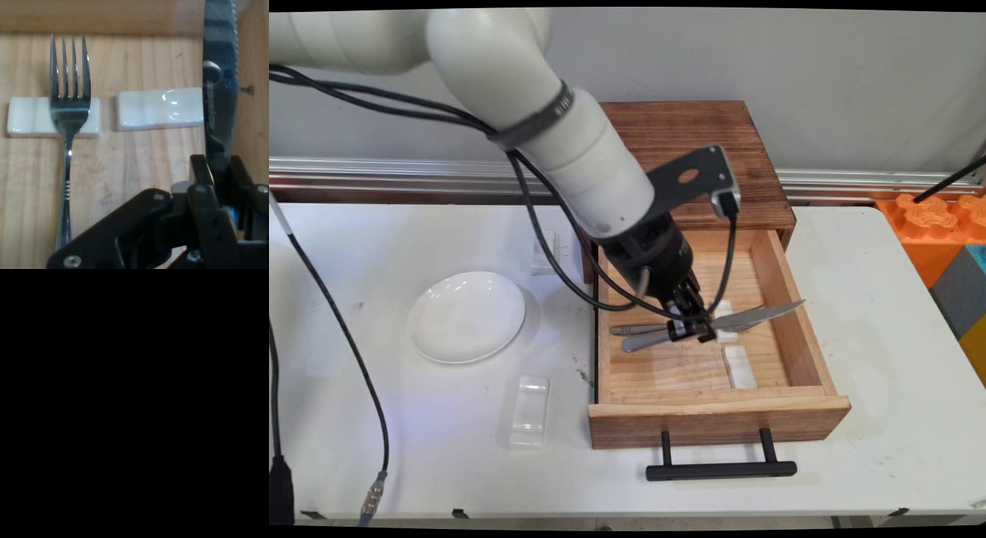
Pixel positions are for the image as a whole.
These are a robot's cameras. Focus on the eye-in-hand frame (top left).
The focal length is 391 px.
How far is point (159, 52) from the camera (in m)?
0.357
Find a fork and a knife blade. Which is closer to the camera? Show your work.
Fork: pixel (70, 106), depth ~ 31.6 cm
Knife blade: pixel (221, 54), depth ~ 17.1 cm
Depths: 17.1 < 31.6
Closer: knife blade
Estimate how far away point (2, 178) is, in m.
0.320
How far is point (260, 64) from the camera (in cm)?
29.0
